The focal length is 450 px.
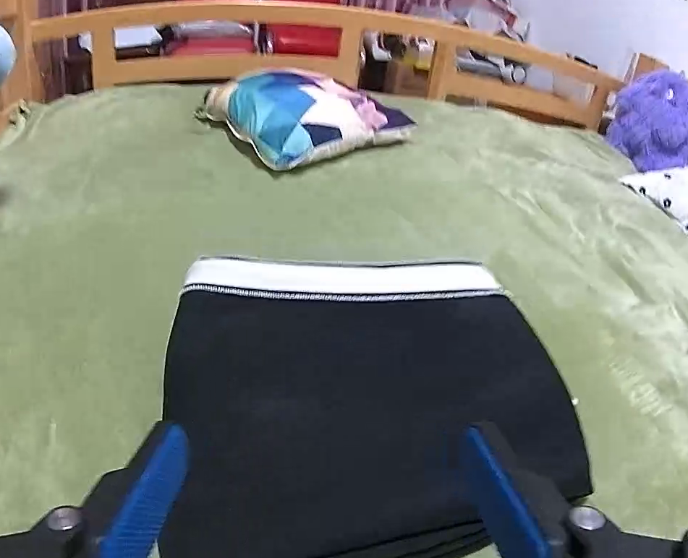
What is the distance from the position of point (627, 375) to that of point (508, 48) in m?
1.081

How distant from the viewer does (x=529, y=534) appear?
68 millimetres

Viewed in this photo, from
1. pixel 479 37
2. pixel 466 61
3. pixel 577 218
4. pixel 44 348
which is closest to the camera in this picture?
pixel 44 348

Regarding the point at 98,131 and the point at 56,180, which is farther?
the point at 98,131

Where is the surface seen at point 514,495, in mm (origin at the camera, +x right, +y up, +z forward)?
(35, -43, 79)

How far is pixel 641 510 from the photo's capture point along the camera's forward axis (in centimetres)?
30.9

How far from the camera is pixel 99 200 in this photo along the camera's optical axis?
596 millimetres

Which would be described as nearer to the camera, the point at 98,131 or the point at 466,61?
the point at 98,131

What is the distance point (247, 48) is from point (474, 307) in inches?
66.97

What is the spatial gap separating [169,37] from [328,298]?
184.5cm

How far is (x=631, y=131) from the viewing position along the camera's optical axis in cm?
123.1

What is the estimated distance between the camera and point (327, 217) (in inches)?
24.60

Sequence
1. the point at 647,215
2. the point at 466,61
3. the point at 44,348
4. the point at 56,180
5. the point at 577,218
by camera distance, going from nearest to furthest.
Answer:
the point at 44,348
the point at 56,180
the point at 577,218
the point at 647,215
the point at 466,61

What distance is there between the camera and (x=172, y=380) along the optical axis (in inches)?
12.60

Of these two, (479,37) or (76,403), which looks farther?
(479,37)

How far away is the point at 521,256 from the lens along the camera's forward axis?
2.057 ft

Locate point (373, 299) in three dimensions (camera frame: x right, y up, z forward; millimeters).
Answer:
(27, -18, 400)

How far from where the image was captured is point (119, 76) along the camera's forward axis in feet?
3.204

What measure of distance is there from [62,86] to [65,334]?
1.888 meters

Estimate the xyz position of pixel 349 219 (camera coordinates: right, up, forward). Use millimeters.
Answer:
(7, 84, 630)

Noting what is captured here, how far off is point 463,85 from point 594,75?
520 millimetres

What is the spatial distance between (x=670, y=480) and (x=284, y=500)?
39.2 cm

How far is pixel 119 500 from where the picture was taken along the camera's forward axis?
7.2 centimetres
